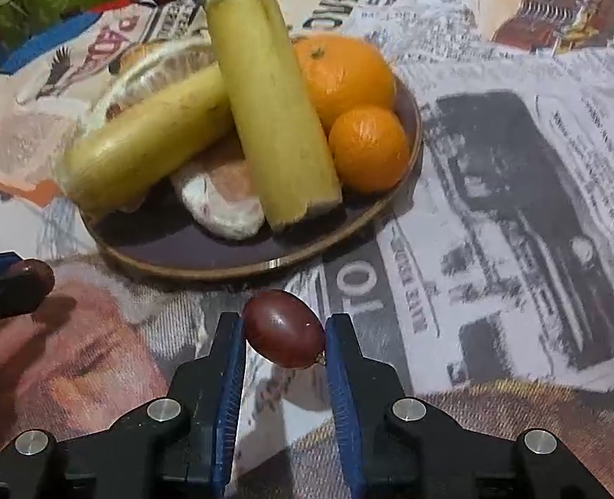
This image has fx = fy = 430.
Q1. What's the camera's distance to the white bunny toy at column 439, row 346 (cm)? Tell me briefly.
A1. This image doesn't seem to have a white bunny toy in it.

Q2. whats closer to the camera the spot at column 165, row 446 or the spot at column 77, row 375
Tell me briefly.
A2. The spot at column 165, row 446 is the nearer one.

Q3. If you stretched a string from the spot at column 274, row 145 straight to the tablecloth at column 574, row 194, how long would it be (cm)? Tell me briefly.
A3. The distance is about 15.0 centimeters.

